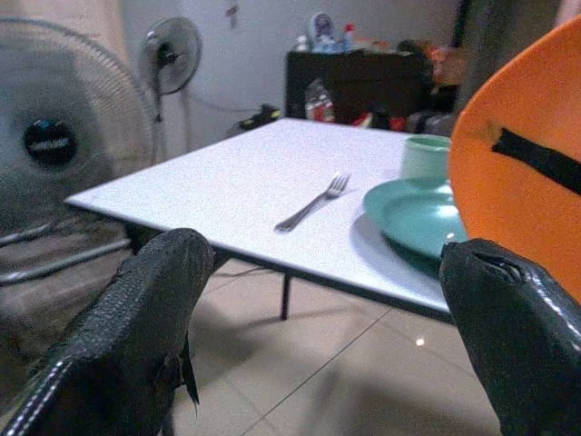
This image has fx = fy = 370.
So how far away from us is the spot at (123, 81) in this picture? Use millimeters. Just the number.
903
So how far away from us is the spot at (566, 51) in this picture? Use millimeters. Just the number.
210
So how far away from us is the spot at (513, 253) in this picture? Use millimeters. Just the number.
80
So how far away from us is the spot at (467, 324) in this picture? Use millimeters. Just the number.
86
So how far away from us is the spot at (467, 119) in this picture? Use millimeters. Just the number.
238
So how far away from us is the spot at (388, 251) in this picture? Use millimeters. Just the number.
431
